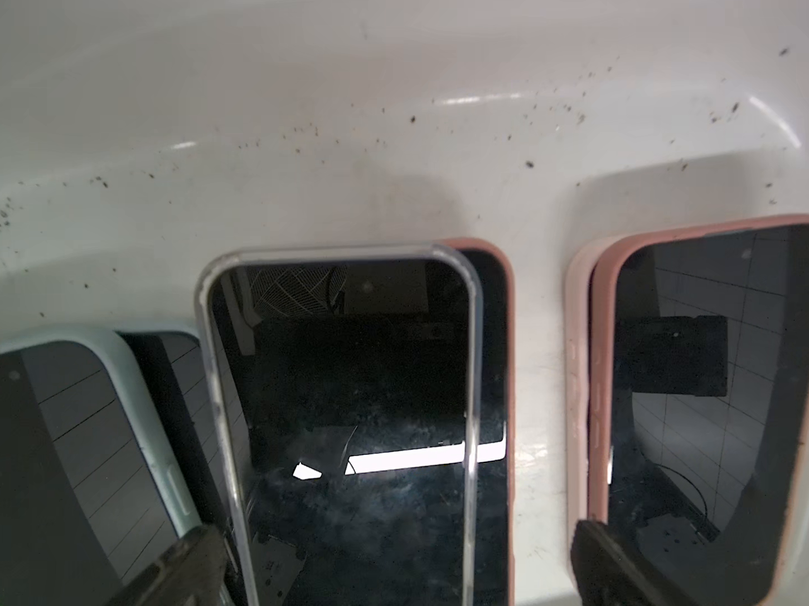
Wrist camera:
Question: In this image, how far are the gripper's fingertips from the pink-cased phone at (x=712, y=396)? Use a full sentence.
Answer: The gap from the gripper tips to the pink-cased phone at (x=712, y=396) is around 0.121 metres.

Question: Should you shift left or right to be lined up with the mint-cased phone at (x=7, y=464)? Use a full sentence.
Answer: Horizontally, the mint-cased phone at (x=7, y=464) is offset from the gripper to the left.

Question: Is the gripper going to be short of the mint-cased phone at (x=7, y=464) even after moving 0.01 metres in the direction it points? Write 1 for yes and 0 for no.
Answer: 1

